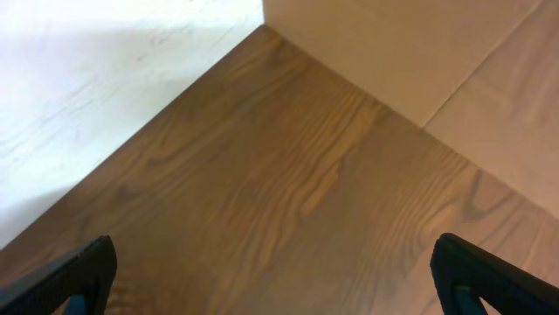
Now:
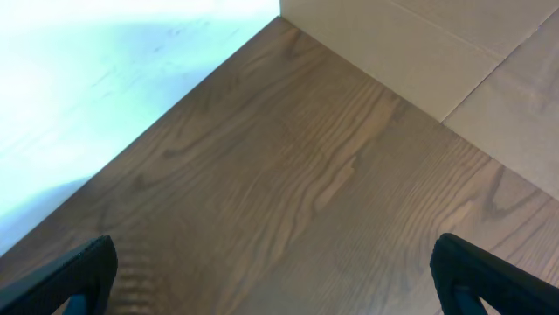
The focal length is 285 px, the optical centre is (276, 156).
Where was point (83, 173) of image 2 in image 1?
[64, 184]
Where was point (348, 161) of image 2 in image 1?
[332, 167]
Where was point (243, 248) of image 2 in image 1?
[229, 257]
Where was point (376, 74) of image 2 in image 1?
[358, 82]
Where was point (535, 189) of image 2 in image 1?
[510, 191]
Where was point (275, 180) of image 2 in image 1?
[261, 188]
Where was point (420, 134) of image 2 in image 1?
[402, 139]
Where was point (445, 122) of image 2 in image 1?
[425, 127]
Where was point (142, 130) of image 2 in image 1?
[125, 139]
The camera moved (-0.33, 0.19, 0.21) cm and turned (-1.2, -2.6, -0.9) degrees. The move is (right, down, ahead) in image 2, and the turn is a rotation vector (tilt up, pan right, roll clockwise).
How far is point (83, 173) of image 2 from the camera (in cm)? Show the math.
Match in image 1: (64, 184)
Lens distortion: small
Corrected for the turn = (64, 184) rotated by (1.2, 2.6, 0.9) degrees = (83, 174)
Shift in y = 174 - 173 = 1 px, too small to triangulate
Estimated depth ≈ 51.1 cm
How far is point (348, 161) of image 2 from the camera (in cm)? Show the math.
Match in image 1: (332, 167)
Lens distortion: small
Corrected for the turn = (332, 167) rotated by (1.2, 2.6, 0.9) degrees = (345, 162)
Shift in x = 345 - 348 = -3 px, too small to triangulate
Estimated depth ≈ 50.6 cm
